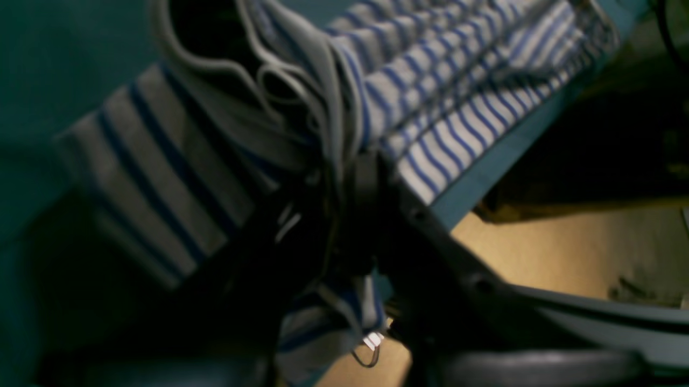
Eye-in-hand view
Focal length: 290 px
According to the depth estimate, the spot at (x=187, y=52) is 0.11 m from the camera.
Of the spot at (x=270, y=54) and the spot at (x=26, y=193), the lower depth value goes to the spot at (x=270, y=54).
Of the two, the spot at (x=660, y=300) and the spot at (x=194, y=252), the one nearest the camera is the spot at (x=194, y=252).
